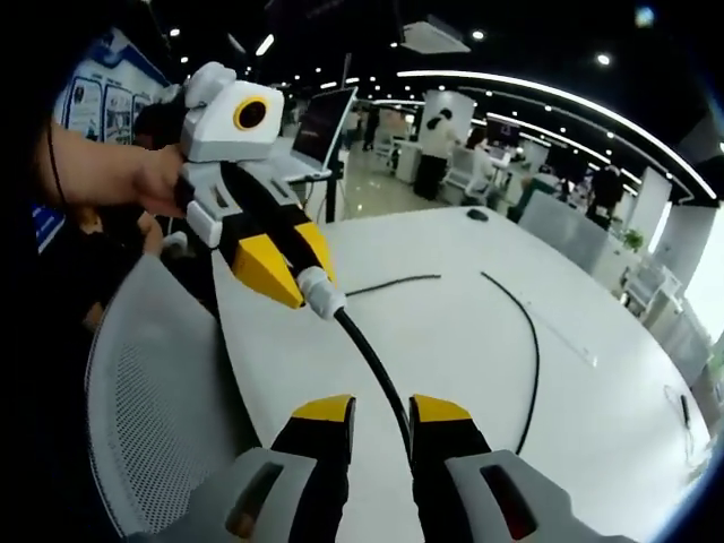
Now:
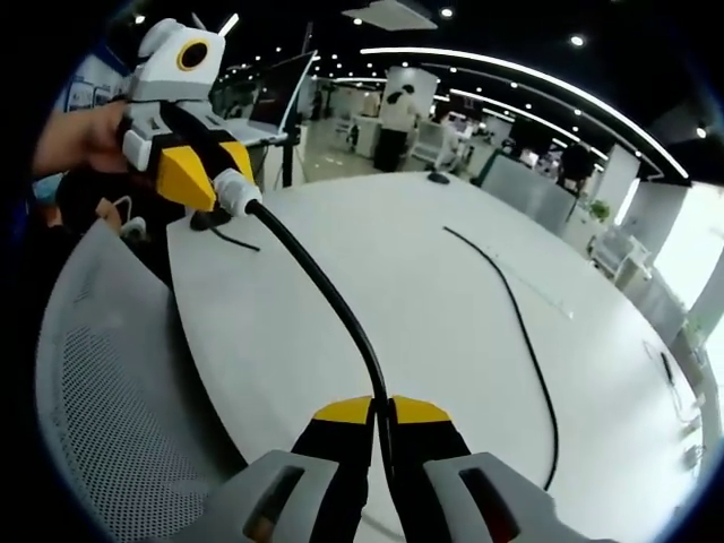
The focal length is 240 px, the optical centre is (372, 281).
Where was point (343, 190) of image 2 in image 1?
[385, 229]
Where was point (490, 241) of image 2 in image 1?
[524, 286]
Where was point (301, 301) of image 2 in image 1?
[344, 347]
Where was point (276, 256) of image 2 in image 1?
hidden
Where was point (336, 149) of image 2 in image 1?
[376, 173]
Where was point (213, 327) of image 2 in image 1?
[260, 365]
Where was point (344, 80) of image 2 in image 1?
[383, 102]
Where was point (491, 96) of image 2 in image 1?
[526, 120]
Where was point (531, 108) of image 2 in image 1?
[565, 131]
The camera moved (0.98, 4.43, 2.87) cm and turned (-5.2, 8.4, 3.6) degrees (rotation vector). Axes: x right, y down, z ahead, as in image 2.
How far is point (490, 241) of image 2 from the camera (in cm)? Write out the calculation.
Match in image 1: (524, 286)
Lens distortion: too large to triangulate
Depth ≈ 57.8 cm
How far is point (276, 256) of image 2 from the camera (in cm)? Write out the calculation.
Match in image 1: hidden, so can't triangulate
Depth ≈ 37.1 cm
